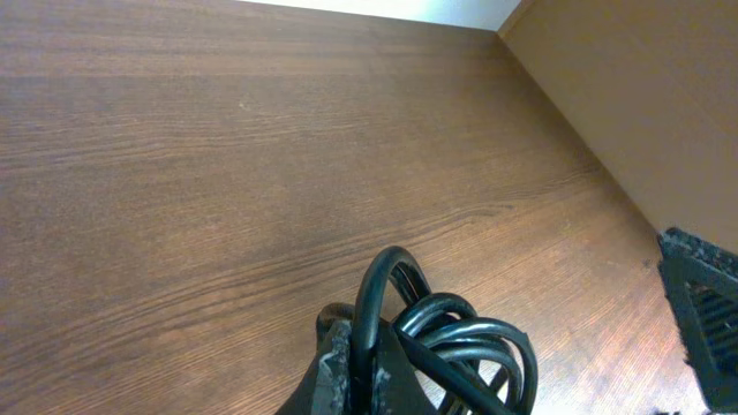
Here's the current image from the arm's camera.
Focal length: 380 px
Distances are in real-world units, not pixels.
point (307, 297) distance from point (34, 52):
348 millimeters
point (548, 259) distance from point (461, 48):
475 millimeters
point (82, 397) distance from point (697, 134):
934 millimeters
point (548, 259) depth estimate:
541 millimeters
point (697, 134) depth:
676 millimeters
